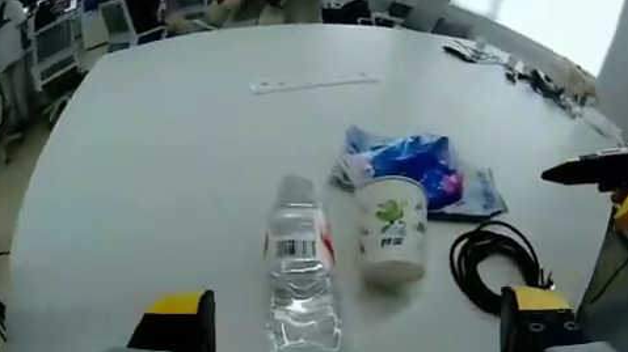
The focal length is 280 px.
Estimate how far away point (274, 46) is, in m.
0.706
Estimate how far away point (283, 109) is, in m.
0.443
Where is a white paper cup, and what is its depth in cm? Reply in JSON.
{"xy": [393, 202], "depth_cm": 23.4}
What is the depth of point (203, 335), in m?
0.073
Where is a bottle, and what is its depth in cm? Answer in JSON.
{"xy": [312, 284], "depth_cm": 18.0}
